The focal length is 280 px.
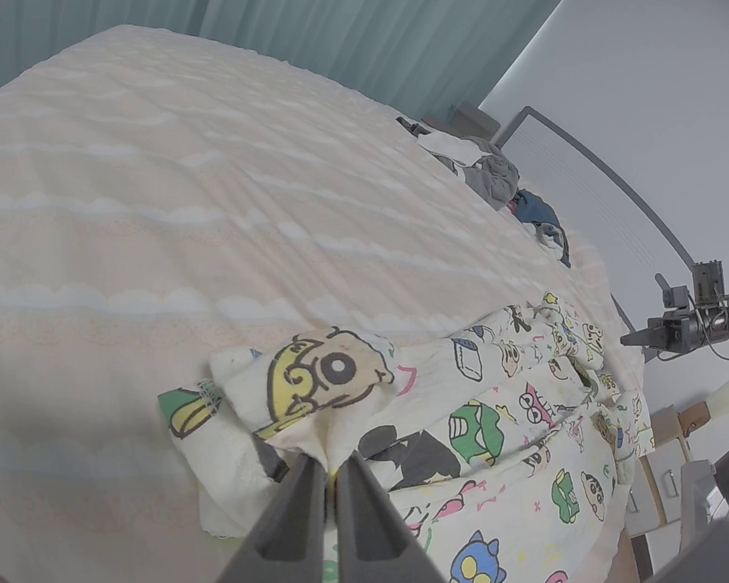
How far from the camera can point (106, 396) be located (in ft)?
0.273

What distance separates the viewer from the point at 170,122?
0.228m

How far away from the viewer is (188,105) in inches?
10.79

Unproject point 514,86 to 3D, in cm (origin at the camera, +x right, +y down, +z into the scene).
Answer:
(101.7, -133.8, 152.5)

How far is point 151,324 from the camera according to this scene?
0.375ft

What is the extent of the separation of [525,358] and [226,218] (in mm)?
273

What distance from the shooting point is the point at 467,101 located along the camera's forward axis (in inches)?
68.03

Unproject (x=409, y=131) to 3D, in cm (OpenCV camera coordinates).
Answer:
(16.6, -55.0, 90.9)

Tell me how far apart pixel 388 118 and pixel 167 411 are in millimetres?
982

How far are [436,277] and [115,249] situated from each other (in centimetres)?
27.1

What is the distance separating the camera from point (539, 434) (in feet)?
0.639

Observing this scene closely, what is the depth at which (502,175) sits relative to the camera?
73.4cm

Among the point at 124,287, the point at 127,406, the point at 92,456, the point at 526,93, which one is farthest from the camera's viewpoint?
the point at 526,93

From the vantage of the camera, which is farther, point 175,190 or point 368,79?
point 368,79

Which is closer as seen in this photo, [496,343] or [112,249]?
[112,249]

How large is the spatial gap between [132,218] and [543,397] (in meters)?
0.359

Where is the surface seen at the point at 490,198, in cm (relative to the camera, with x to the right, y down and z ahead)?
(32.9, -24.0, 69.5)

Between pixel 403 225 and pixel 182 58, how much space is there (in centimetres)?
59.2

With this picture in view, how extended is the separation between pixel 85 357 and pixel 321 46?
1.529m

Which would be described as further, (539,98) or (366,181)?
(539,98)

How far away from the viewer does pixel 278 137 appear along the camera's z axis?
0.317 m

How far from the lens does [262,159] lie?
26.7 centimetres

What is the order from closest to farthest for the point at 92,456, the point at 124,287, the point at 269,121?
the point at 92,456
the point at 124,287
the point at 269,121
